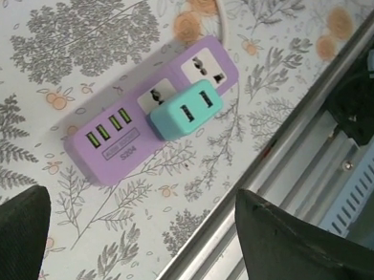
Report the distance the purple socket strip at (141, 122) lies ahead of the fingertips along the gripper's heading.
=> About 12.0 cm along the axis.
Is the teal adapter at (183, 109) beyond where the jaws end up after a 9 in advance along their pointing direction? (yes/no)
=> no
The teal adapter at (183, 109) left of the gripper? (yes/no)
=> no
